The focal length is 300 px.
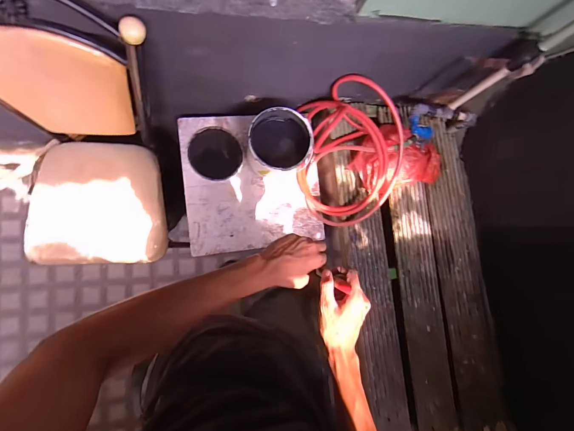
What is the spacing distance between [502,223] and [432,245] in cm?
58.0

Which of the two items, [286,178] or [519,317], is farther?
[519,317]

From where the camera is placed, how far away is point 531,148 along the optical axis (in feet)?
3.793

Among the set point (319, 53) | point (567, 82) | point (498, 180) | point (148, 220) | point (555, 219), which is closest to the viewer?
point (319, 53)

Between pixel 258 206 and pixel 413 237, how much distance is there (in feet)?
1.771

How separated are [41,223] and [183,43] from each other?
64.3 centimetres

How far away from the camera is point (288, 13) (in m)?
0.585

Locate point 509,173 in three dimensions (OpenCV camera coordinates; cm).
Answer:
(95.5, -18.0, 128.1)

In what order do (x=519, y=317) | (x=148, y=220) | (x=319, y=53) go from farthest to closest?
(x=519, y=317)
(x=148, y=220)
(x=319, y=53)

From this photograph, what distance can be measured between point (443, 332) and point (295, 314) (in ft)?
1.842

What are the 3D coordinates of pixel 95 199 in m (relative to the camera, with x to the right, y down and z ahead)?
(-0.563, -0.047, 0.874)

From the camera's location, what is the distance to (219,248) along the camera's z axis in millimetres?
975

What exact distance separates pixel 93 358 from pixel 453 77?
1.029 m

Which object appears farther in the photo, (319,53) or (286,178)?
(286,178)

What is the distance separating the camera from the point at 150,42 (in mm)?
649

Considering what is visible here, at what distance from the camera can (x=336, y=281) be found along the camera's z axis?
1.588 feet

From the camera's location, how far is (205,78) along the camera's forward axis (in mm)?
798

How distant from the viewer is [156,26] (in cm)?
62.3

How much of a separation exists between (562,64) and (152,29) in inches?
49.56

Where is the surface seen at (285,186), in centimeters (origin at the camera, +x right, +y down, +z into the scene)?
(-0.5, -10.0, 102.4)

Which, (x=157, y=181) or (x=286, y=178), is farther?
(x=286, y=178)

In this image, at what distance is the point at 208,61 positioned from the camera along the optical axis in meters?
0.752

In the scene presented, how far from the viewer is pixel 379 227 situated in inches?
39.24
